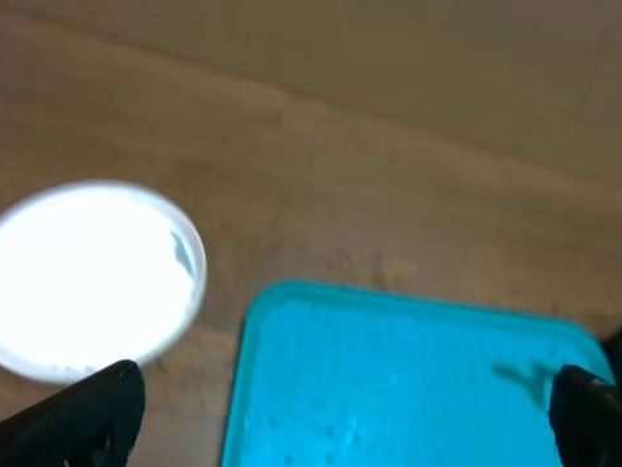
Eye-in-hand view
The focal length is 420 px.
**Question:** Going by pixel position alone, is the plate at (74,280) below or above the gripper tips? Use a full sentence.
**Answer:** The plate at (74,280) appears above the gripper tips in the picture.

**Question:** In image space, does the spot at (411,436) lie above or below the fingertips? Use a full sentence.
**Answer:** The spot at (411,436) appears below the fingertips in the picture.

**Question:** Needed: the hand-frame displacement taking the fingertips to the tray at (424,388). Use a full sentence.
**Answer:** In the tool frame, the tray at (424,388) is offset from the fingertips by 7.5 centimetres right, 24.6 centimetres down and 23.5 centimetres forward.

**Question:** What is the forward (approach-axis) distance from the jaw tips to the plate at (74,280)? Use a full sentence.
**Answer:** The approach-axis offset between the TCP and the plate at (74,280) is 24.4 centimetres.

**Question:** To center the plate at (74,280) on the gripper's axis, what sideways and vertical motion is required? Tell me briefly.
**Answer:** Go 24.4 centimetres left and 12.8 centimetres down.

